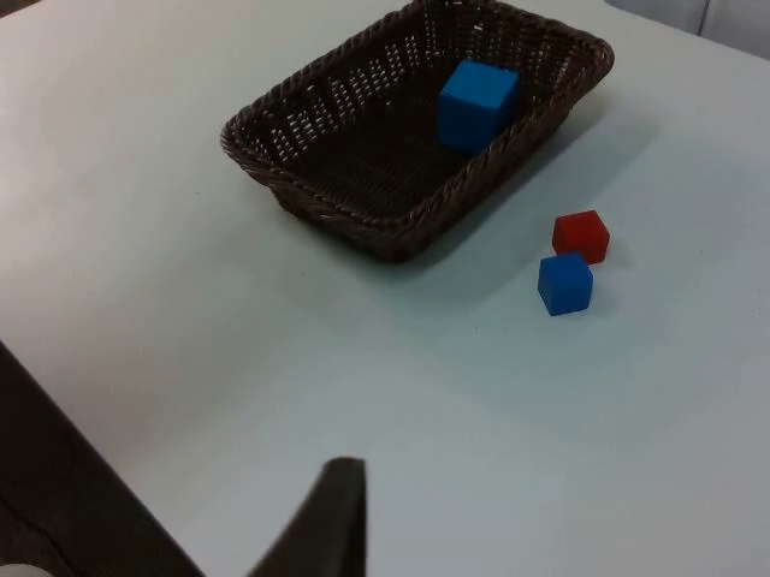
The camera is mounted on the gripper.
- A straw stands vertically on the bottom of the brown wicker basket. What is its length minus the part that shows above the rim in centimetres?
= 6.0
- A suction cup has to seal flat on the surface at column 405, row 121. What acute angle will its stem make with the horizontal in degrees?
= 90
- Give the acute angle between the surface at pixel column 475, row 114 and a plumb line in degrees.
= 1
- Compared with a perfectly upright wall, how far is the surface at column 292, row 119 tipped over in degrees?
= 20
